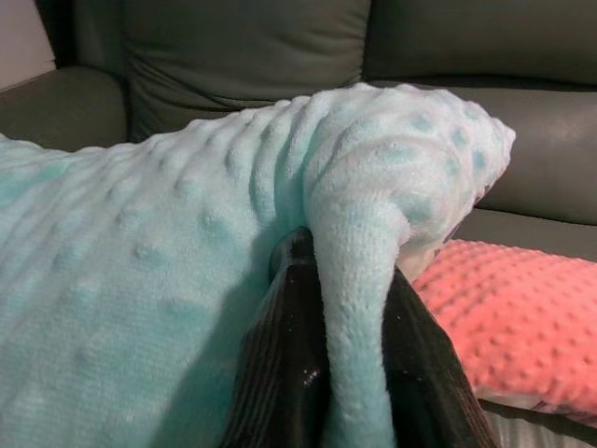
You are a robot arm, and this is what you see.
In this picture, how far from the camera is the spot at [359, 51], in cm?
74.2 centimetres
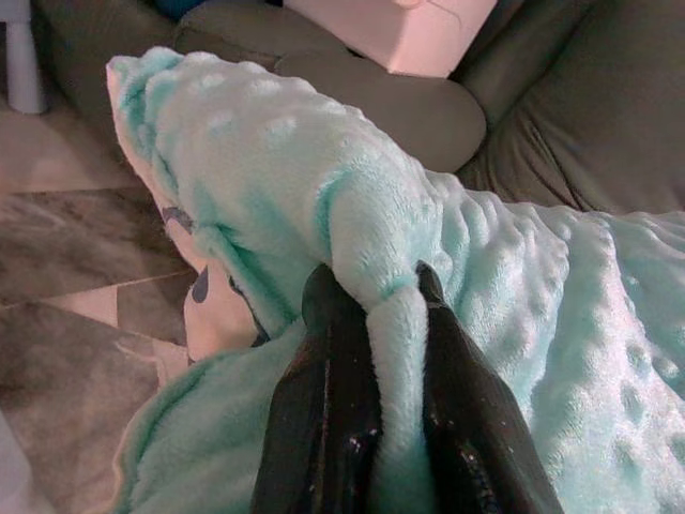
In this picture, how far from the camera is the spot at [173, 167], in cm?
12.3 centimetres
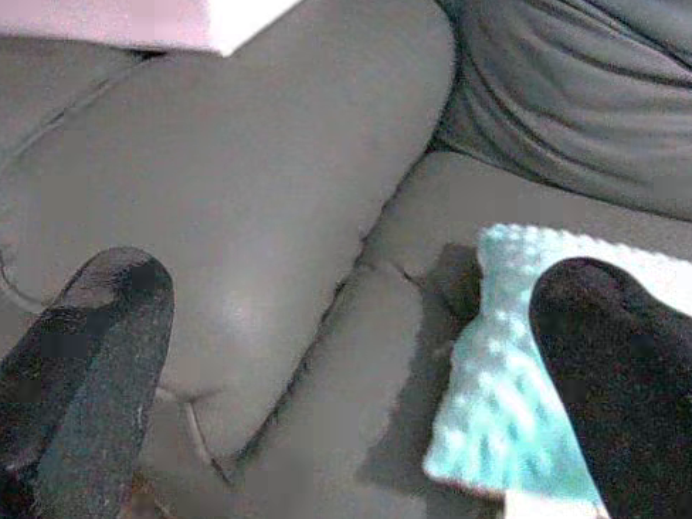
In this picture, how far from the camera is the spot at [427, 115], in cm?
62.7 centimetres
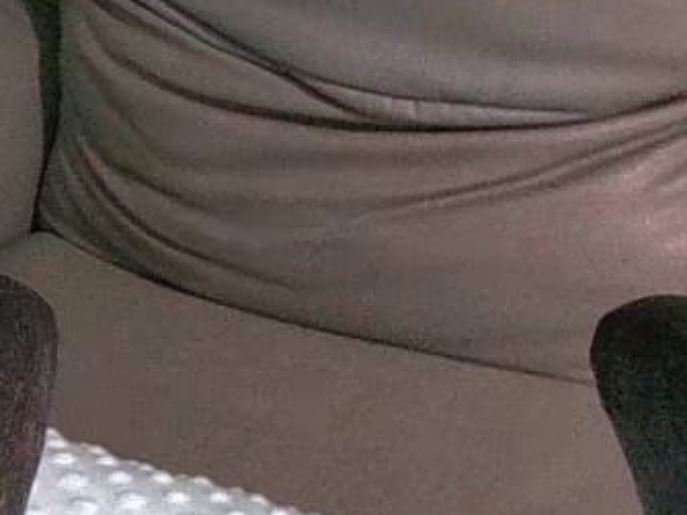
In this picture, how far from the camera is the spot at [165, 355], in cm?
51.3 centimetres
